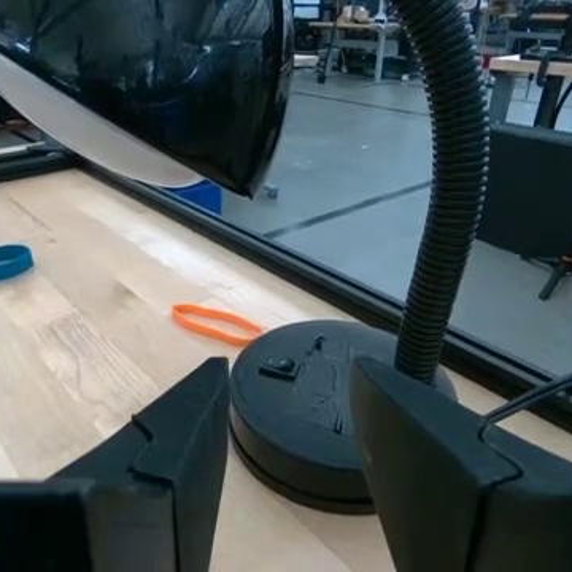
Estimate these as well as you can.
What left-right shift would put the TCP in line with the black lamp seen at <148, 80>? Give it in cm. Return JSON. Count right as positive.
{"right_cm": -3.7}
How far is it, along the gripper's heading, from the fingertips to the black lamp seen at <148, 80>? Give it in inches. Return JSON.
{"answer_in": 2.6}
